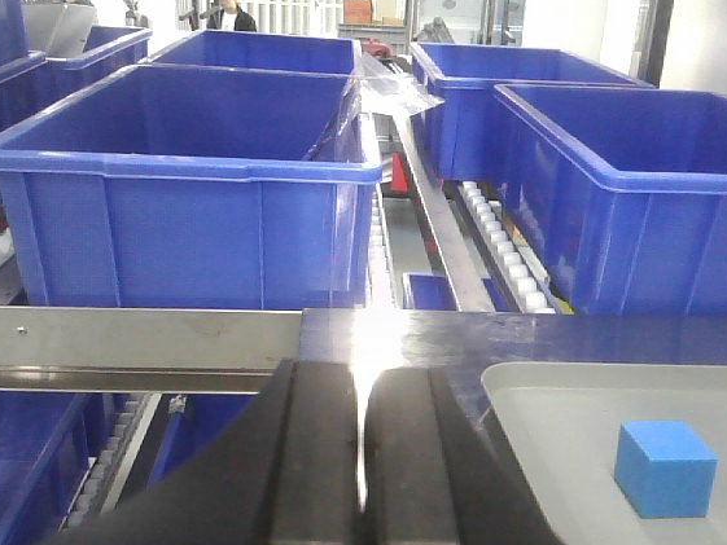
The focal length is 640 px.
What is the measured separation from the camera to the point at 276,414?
0.097 m

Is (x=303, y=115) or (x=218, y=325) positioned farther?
(x=303, y=115)

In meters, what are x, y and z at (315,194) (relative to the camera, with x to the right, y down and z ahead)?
(-0.042, -0.068, 0.559)

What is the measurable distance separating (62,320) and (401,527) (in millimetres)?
590

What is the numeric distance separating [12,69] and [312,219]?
528 millimetres

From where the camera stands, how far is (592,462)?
0.377 m

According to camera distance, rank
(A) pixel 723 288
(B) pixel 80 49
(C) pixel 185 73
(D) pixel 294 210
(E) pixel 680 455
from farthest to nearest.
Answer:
(B) pixel 80 49 > (C) pixel 185 73 > (A) pixel 723 288 > (D) pixel 294 210 > (E) pixel 680 455

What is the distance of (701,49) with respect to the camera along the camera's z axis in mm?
1242

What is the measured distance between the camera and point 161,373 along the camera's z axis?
62.4 centimetres

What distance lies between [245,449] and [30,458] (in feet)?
3.881

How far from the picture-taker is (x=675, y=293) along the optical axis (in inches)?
24.40

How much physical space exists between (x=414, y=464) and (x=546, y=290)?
26.00 inches

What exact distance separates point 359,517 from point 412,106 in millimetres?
717

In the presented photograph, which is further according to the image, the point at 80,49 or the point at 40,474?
the point at 80,49

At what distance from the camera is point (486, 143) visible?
1012 millimetres

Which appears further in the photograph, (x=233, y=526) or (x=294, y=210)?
(x=294, y=210)

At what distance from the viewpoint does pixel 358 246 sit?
60.0 centimetres

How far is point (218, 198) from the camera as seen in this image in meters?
0.552

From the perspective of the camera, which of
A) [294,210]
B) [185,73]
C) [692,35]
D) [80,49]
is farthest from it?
[692,35]

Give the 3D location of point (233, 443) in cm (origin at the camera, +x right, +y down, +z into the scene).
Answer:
(-1.8, 2.4, 9.0)

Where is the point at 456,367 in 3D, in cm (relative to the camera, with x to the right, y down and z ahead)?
(7.1, 7.2, 49.3)

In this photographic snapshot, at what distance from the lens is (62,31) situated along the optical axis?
115.0cm

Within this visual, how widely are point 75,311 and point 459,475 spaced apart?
57.5 cm
